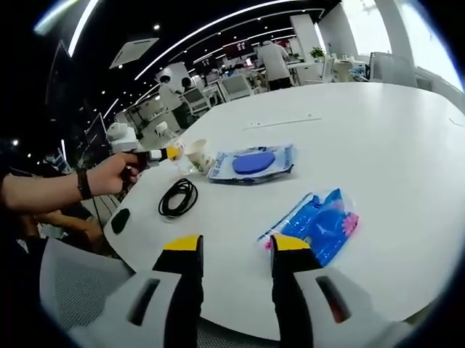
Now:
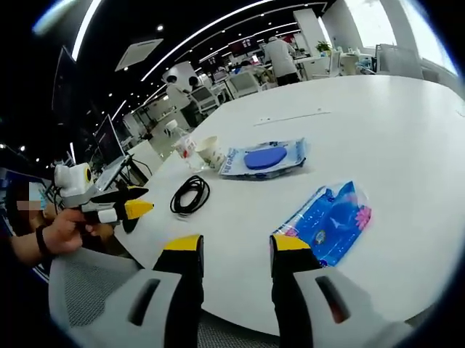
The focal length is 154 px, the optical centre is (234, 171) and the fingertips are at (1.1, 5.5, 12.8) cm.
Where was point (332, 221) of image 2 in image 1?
[318, 227]
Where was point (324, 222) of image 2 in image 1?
[310, 229]
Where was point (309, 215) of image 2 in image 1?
[296, 221]
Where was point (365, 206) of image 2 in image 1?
[352, 213]
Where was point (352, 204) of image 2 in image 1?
[339, 211]
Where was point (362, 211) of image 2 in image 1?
[348, 218]
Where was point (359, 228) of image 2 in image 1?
[345, 234]
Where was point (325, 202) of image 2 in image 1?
[311, 209]
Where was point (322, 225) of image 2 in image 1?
[309, 231]
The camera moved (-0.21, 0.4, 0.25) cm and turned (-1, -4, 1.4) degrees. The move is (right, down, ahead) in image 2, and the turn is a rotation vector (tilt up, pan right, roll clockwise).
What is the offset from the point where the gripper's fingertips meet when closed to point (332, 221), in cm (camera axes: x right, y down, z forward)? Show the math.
Same point in image 1: (318, 227)
Lens distortion: too large to triangulate
Estimated depth ≈ 16.8 cm
Right of the camera ≈ 13.0 cm
Down from the camera ≈ 6.7 cm
From the fingertips = (right, down, depth) - fingertips = (13.0, 6.7, 16.8) - (1.1, 5.5, 12.8) = (11.9, 1.2, 4.0) cm
Would the fingertips close on that exact spot? no
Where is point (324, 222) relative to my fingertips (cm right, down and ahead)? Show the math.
Same point in image 1: (310, 229)
Lens distortion: too large to triangulate
Estimated depth ≈ 17.3 cm
Right of the camera ≈ 12.0 cm
Down from the camera ≈ 6.9 cm
From the fingertips = (right, down, depth) - fingertips = (12.0, 6.9, 17.3) - (1.1, 5.5, 12.8) = (10.9, 1.4, 4.5) cm
Would the fingertips close on that exact spot? no
